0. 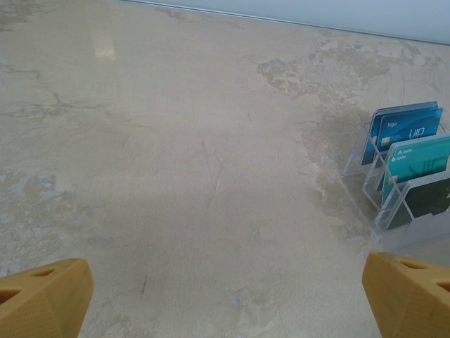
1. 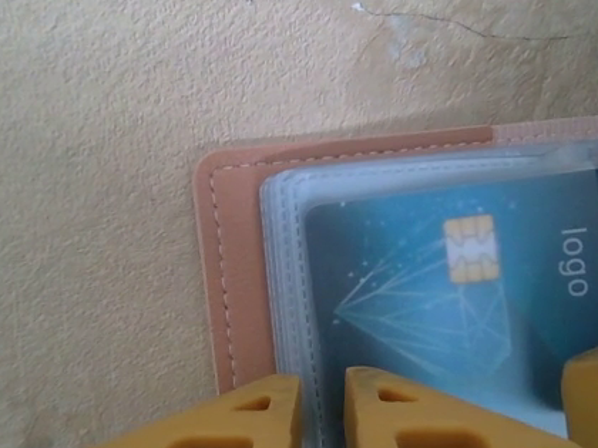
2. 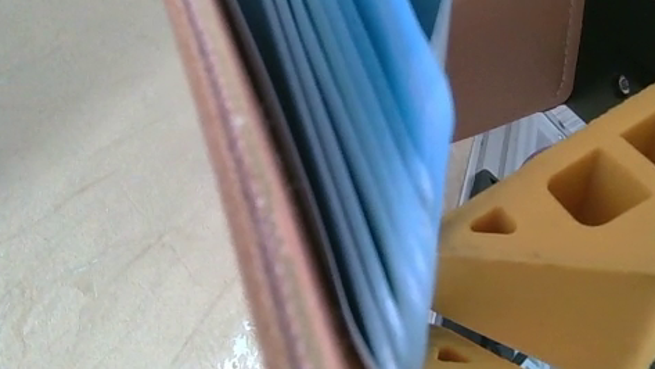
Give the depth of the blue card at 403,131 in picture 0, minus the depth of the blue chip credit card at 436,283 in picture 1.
7 inches.
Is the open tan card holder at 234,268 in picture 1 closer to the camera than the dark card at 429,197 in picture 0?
Yes.
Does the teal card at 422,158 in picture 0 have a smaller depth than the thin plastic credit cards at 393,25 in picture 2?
No.
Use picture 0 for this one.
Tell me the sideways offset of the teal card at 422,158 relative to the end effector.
8 inches right.
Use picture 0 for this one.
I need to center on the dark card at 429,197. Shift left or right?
Right.
